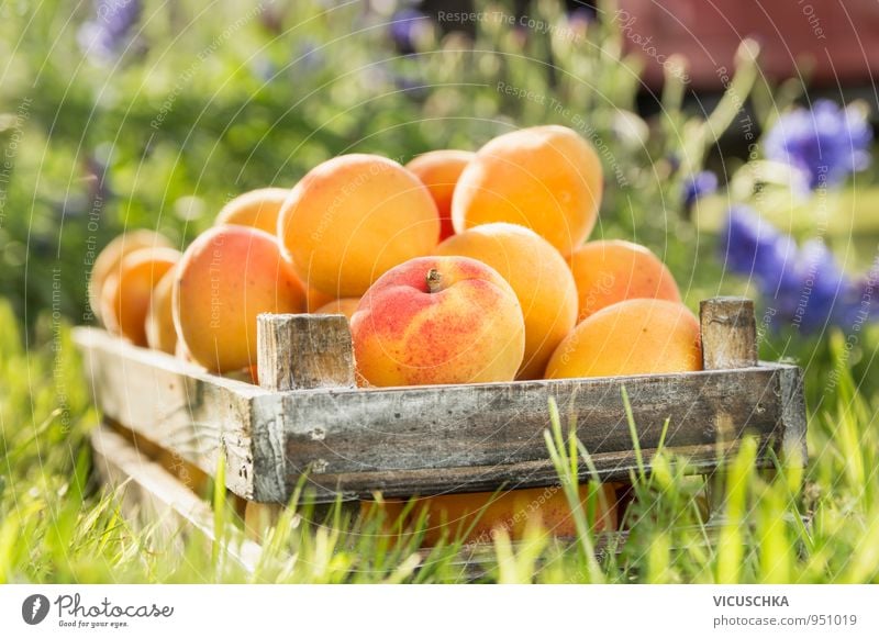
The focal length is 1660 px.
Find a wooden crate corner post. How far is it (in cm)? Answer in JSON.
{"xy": [299, 370], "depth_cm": 51.9}
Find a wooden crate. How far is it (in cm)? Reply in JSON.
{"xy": [432, 418], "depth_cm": 52.6}
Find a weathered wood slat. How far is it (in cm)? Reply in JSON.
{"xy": [513, 431], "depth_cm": 53.3}
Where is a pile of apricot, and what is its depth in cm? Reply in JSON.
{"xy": [419, 279], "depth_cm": 54.4}
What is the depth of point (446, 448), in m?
0.528
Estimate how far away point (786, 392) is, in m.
0.571
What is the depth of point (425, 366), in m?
0.539
